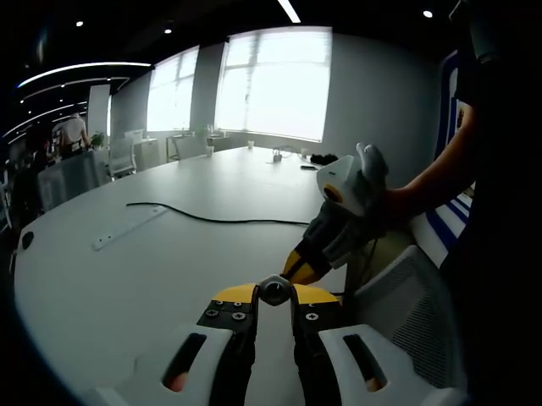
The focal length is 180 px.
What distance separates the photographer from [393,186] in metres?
2.01

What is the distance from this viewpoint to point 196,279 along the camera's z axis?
0.32 meters

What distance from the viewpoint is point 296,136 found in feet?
7.99

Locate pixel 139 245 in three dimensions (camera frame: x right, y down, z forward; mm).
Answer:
(-351, 106, 362)

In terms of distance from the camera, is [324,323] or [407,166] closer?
[324,323]

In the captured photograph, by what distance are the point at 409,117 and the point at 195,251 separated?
2.56 m

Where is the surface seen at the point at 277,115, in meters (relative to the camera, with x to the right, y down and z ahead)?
(0.048, -1.335, 2.436)

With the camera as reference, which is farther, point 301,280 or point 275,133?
point 275,133

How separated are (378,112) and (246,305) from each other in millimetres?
2471

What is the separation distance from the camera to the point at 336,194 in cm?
19.2

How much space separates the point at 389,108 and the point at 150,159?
4.18 m

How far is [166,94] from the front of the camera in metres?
3.10

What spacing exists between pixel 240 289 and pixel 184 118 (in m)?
4.02

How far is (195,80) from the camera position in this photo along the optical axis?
2713 mm

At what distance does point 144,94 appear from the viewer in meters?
3.31

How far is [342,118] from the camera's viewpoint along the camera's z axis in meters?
2.01

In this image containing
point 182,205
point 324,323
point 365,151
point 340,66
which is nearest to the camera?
point 324,323

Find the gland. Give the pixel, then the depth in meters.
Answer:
(275, 290), 0.116 meters
